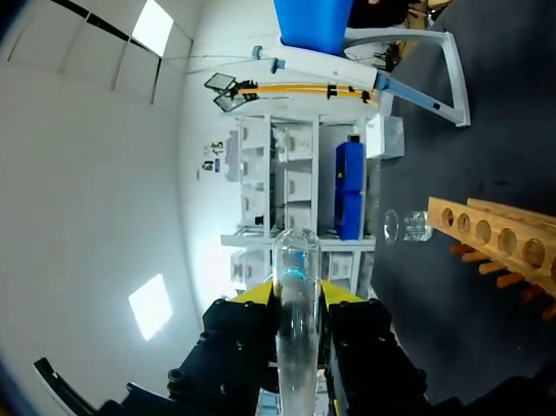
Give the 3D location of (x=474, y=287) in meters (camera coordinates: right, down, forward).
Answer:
(0.264, 0.113, 0.187)

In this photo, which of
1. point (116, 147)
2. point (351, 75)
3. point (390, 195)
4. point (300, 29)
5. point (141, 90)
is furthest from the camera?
point (141, 90)

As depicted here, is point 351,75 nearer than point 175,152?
Yes

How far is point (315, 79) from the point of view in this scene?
6.894 feet

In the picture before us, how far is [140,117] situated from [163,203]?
3.330ft

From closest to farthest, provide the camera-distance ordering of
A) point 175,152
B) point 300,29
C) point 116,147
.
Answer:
point 300,29
point 116,147
point 175,152

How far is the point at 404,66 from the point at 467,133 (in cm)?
28.7

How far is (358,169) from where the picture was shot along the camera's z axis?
1.670 metres

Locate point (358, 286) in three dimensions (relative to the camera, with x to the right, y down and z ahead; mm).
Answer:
(881, 882, 2166)

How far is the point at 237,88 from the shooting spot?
1600 millimetres

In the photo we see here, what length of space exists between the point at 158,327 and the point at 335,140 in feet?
9.613

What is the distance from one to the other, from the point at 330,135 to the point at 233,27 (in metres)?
2.036

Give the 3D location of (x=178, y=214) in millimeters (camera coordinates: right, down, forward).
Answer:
(-1286, 82, 2588)

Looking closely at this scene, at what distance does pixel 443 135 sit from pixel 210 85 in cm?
169.0

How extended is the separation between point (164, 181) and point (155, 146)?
1.395 ft

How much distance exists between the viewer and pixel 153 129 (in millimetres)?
1939

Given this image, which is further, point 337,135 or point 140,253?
point 337,135

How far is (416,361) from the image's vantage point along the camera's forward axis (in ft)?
0.953

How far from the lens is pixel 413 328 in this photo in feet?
1.129

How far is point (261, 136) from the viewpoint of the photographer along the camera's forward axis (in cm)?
182.2

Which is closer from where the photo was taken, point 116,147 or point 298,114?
point 116,147

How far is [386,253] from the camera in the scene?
57.2cm

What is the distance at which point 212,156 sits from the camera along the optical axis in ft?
7.973
